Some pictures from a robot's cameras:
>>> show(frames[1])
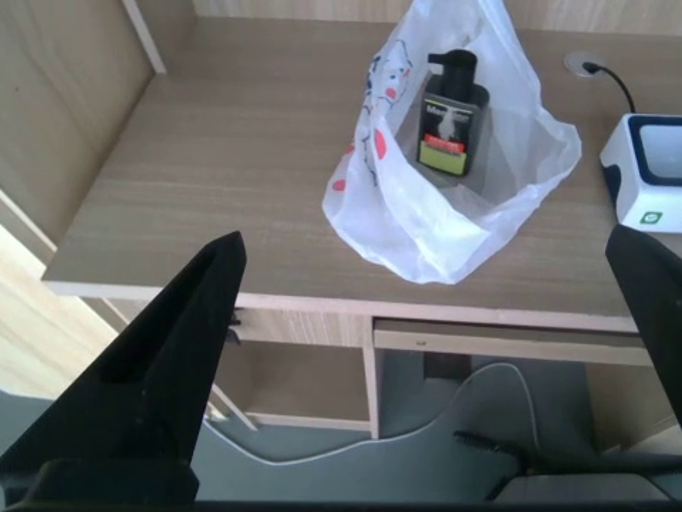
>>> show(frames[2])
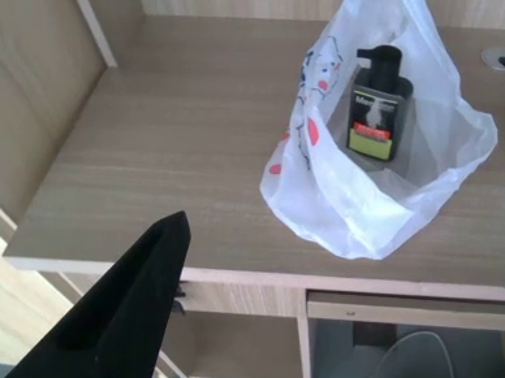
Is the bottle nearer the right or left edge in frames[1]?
right

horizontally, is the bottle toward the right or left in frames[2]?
right

